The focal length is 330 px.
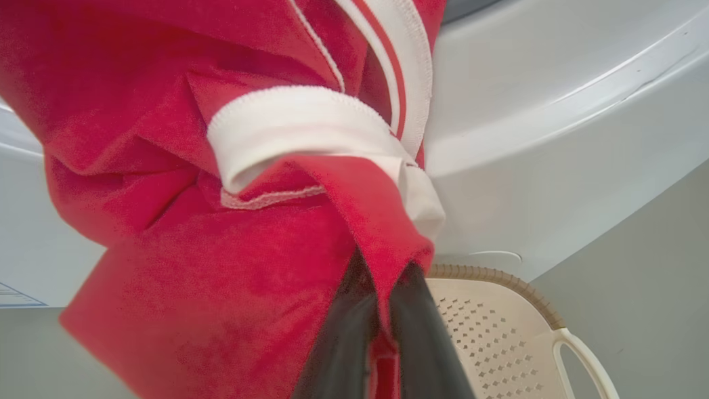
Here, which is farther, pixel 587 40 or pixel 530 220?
pixel 530 220

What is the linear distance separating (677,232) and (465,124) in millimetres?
641

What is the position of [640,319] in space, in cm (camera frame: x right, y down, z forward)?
(41.4, 17.5, 44.2)

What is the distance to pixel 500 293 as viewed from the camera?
277 mm

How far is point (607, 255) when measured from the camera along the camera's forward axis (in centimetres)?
49.4

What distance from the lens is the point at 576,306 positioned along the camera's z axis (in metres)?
0.440

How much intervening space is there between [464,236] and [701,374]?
46.3 cm

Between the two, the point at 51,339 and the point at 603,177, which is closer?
the point at 603,177

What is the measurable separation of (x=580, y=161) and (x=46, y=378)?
0.503 metres

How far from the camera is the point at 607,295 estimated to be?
45.6 cm

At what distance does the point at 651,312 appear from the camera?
0.450 metres

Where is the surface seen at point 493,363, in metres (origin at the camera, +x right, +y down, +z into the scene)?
(0.135, 0.160, 0.314)

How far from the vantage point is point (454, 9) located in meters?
0.128

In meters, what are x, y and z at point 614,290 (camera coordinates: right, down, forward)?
(0.388, 0.137, 0.461)

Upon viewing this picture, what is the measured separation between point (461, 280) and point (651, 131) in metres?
0.177

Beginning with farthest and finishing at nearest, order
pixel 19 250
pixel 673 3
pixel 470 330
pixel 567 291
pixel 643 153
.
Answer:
pixel 567 291 → pixel 470 330 → pixel 19 250 → pixel 643 153 → pixel 673 3

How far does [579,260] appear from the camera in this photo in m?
0.480

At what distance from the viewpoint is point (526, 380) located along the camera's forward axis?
0.280 metres

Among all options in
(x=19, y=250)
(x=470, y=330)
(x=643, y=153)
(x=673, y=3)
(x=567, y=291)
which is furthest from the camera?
(x=567, y=291)

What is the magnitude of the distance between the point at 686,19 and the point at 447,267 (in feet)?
0.736

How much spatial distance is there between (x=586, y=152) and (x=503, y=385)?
0.235 m

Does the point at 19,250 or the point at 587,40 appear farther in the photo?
the point at 19,250

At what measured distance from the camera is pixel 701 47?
0.131 metres
